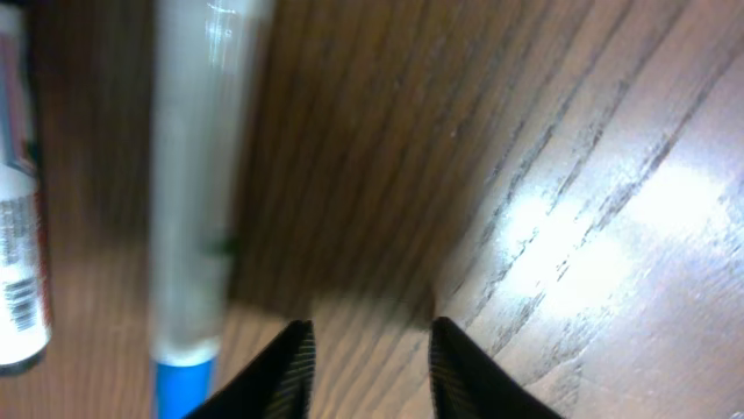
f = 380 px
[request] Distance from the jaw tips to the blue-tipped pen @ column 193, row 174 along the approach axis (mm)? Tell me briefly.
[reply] Close to 15 mm.
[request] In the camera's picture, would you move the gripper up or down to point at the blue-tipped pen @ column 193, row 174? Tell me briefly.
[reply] Up in the wrist-cam view.
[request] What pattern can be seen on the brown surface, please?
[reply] Dark wood grain lines.
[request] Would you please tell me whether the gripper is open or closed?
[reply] It is open.
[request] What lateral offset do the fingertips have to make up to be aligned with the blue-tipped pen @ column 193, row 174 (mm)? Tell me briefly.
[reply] Roughly 43 mm to the left.
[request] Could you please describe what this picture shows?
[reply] A close-up, blurry view of a dark brown wooden surface with a white, blue-ended pen-like object and part of a labelled cylindrical object on the left, and two dark gripper fingertips at the bottom edge.
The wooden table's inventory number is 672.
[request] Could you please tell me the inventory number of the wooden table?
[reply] 672
